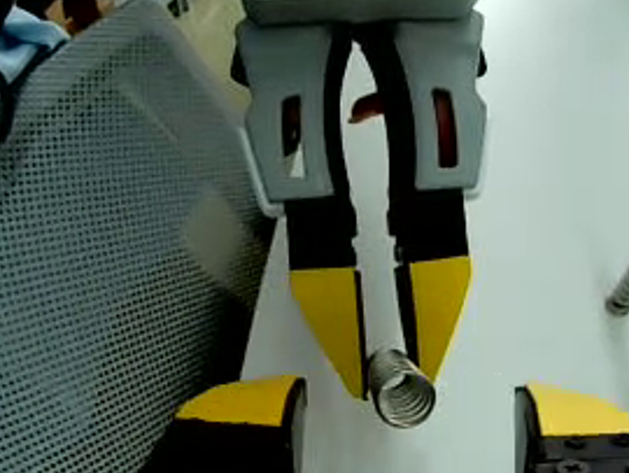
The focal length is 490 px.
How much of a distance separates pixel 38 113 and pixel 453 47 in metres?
0.192

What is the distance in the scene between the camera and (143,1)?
0.813 feet

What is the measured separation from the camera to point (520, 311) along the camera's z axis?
0.840 feet

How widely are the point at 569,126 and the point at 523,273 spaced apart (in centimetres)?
14.7

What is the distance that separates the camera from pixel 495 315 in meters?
0.257

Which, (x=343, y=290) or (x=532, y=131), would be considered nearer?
(x=343, y=290)

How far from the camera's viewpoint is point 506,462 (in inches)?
8.20

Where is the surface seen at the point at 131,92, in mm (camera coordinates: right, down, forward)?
(-105, -76, 257)

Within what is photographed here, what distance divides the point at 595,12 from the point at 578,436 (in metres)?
0.532

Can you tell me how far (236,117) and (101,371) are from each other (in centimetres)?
17.8

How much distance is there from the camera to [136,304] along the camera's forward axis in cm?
25.5

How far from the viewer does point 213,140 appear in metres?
0.308

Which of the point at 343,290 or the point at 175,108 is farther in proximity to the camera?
the point at 175,108

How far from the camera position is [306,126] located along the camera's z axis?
0.503 ft

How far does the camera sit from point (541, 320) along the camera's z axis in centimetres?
25.0

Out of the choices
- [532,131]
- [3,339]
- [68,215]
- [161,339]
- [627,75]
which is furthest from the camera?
[627,75]

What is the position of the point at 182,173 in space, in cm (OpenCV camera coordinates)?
(-8.2, -3.6, 29.6)

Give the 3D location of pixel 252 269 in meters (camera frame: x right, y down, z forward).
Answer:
(-0.042, 0.023, 0.336)

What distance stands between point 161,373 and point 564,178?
285mm

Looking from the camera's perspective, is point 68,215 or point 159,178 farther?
point 159,178

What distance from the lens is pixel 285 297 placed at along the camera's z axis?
0.280 m

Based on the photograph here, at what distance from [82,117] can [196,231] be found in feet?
0.333

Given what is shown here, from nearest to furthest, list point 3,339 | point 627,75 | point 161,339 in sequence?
point 3,339, point 161,339, point 627,75
